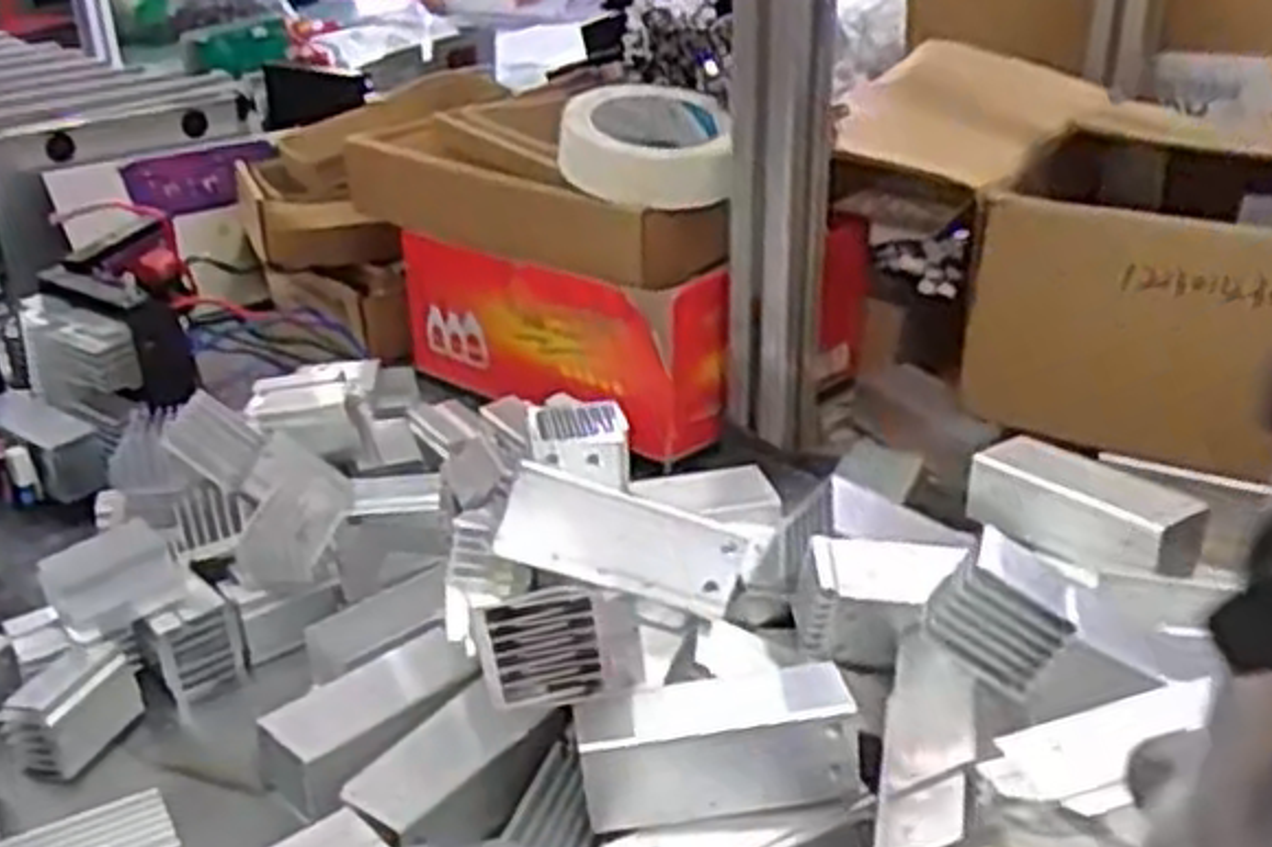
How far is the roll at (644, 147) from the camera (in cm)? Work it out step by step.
Endpoints: (556, 150), (732, 149)
Actual span ≈ 10.4 cm
Span in pixels = √((732 − 556)² + (150 − 149)²) = 176 px
Focal length ≈ 1350 px
Depth = focal length × actual span / span in pixels = 1350 × 10.4 / 176 = 79.8 cm
